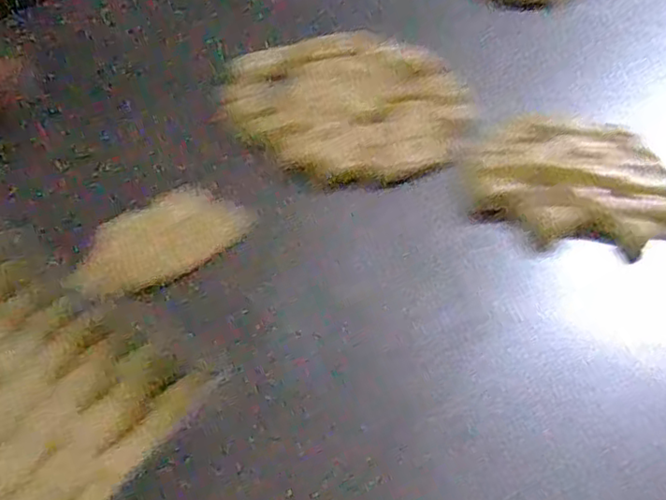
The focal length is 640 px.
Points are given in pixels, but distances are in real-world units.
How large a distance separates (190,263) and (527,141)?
0.44 m

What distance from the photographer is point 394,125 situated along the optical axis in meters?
0.83

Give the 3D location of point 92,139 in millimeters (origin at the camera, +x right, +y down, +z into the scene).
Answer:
(-273, -126, 721)

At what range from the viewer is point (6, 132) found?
0.71m

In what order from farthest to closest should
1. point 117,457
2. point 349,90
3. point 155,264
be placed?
point 349,90
point 155,264
point 117,457

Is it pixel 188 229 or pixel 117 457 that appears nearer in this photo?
pixel 117 457

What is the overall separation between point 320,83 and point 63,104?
33.4 cm

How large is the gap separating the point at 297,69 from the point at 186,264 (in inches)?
14.56

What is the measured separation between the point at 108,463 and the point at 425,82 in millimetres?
629

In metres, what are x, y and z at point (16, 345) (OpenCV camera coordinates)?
(-0.293, 0.089, 0.589)

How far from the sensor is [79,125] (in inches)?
28.78

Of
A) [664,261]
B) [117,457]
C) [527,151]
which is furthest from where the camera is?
[527,151]

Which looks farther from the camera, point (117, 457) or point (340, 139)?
point (340, 139)

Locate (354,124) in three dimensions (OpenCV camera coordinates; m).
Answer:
(0.028, -0.166, 0.841)

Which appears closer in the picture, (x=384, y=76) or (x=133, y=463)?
(x=133, y=463)

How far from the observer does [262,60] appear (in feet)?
2.92

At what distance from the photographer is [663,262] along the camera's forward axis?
0.72 meters

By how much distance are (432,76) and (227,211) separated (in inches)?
14.50

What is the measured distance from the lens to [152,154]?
2.424 feet

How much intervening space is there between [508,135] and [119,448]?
0.59 metres

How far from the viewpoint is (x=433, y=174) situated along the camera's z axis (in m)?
0.77

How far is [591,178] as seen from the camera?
0.76 m

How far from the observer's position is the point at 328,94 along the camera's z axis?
87.1 cm
